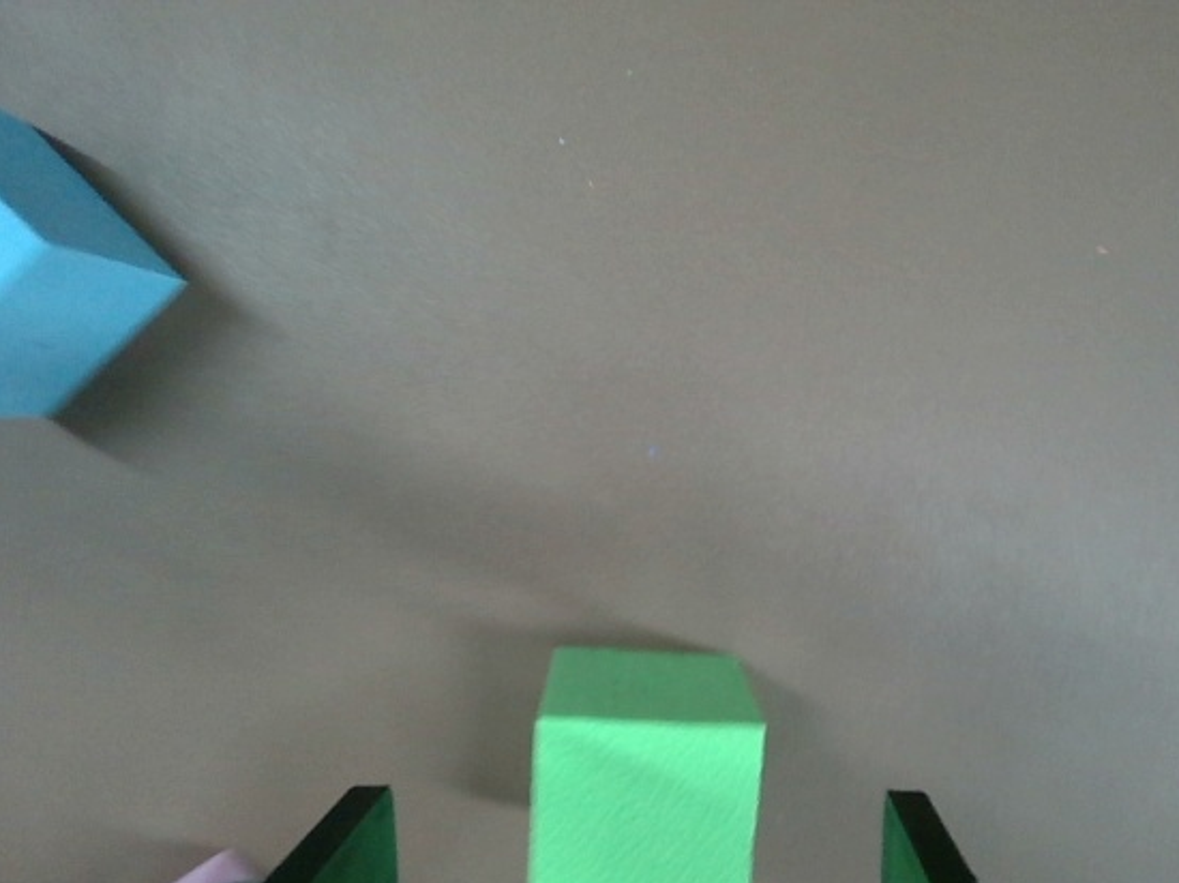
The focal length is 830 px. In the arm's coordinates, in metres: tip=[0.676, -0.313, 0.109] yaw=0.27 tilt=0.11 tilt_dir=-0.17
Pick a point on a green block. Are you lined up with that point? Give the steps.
Green block: at (646, 787)
Where the gripper would land: (630, 736)
Error right in the picture ≈ 0.004 m
Error up in the picture ≈ -0.015 m
Picture right, in the arm's axes = (cos(yaw), sin(yaw)) = (cos(0.27), sin(0.27)) = (0.964, 0.267)
Picture up, in the arm's axes = (-sin(yaw), cos(yaw)) = (-0.267, 0.964)
Move = error right × picture right + error up × picture up = 0.004 × (0.964, 0.267) + (-0.015) × (-0.267, 0.964) = (0.008, -0.013) m
Target = tip + move = (0.676, -0.313) + (0.008, -0.013) = (0.684, -0.326) m
Length of the move = √(0.008² + (-0.013)²) = 0.015 m
Lined up (within 0.02 m)? 0.015 < 0.02, so yes
